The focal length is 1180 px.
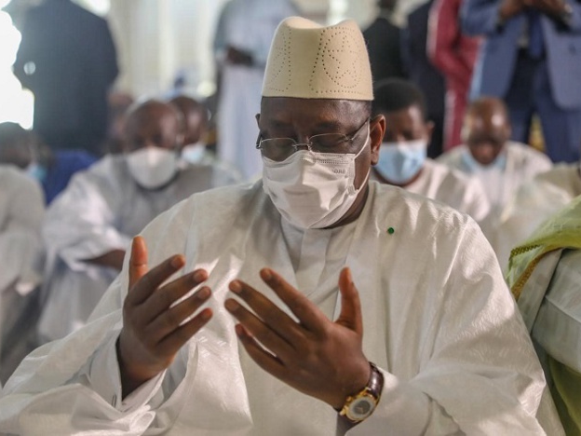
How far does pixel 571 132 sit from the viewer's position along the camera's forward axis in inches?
291

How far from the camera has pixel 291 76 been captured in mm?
3102

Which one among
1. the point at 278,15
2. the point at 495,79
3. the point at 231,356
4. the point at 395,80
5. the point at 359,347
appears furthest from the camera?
the point at 278,15

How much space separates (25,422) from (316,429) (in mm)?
712

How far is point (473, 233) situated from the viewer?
3.09 meters

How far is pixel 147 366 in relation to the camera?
2.64m

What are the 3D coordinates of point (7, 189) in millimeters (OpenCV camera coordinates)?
(-1539, -155, 6405)

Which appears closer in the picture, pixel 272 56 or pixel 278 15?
pixel 272 56

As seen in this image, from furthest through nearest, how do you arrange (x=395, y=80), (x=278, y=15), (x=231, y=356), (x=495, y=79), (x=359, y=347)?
(x=278, y=15), (x=495, y=79), (x=395, y=80), (x=231, y=356), (x=359, y=347)

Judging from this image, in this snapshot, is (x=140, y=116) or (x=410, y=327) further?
(x=140, y=116)

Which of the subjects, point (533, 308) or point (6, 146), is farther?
point (6, 146)

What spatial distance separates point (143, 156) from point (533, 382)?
3786 millimetres

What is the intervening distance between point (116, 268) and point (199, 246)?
305cm

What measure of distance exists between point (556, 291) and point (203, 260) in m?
0.97

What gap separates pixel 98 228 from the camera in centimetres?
609

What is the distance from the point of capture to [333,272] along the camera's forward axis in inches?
124

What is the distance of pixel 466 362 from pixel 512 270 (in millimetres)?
713

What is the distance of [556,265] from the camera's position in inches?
129

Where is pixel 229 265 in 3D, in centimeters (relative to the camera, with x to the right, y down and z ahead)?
(-16, 13, 314)

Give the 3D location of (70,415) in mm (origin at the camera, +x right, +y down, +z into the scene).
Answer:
(-524, 471, 2802)

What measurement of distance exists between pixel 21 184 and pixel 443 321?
13.1ft

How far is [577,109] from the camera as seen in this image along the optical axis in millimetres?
7278

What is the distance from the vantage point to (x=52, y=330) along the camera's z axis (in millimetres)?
6135
